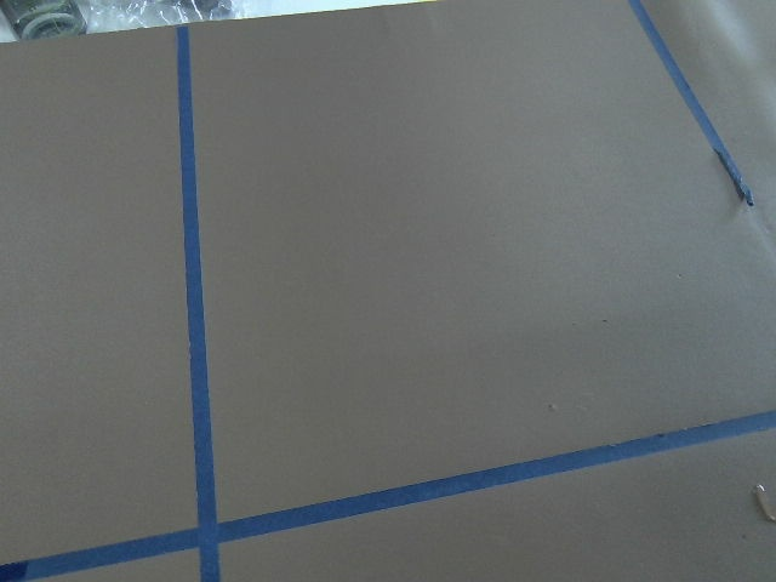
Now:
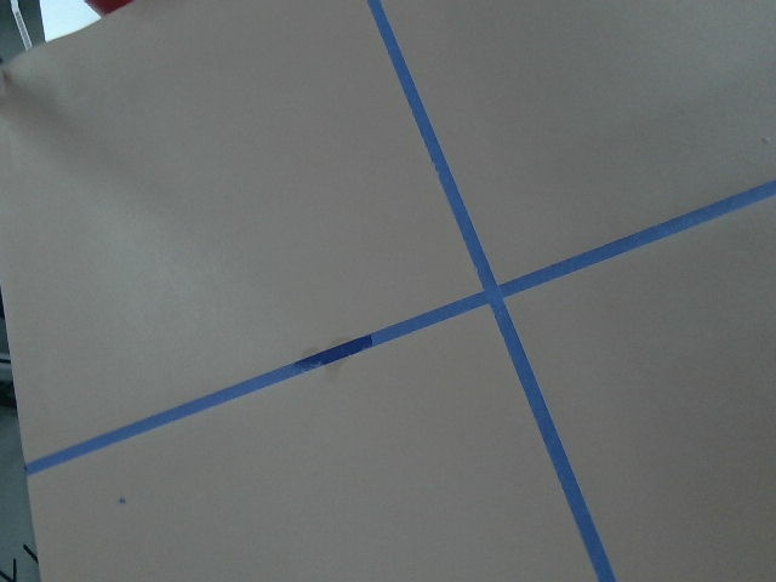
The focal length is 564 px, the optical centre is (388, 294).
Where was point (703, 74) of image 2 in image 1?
[502, 318]
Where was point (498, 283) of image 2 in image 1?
[219, 520]
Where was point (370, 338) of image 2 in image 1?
[24, 567]
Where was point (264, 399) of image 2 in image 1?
out of view
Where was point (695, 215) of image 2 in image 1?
[464, 480]
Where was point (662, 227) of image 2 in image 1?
[426, 487]
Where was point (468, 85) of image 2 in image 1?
[257, 263]
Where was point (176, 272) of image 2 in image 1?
out of view
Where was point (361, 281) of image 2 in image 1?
[43, 481]
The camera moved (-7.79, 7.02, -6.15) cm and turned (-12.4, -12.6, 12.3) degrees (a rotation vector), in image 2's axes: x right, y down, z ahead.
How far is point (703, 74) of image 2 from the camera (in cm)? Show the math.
Same point in image 1: (502, 318)
Lens distortion: small
Without the rotation = (502, 318) rotated by (12.4, 12.6, -12.3) degrees = (632, 151)
Parallax in y = 151 - 74 = 77 px
Pixels from centre = 151 - 294 = -143 px
Depth = (focal length * move down - pixels from centre * move ahead) / parallax = (564 * 7.02 - (-143) * (-6.15)) / 77 = (3959.28 - 879.45) / 77 = 3079.83 / 77 = 40.0 cm
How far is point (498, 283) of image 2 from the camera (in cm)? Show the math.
Same point in image 1: (219, 520)
Lens distortion: small
Without the rotation = (219, 520) rotated by (12.4, 12.6, -12.3) degrees = (388, 398)
Parallax in y = 398 - 283 = 115 px
Pixels from centre = 398 - 294 = 104 px
Depth = (focal length * move down - pixels from centre * move ahead) / parallax = (564 * 7.02 - 104 * (-6.15)) / 115 = (3959.28 - (-639.6)) / 115 = 4598.88 / 115 = 40.0 cm
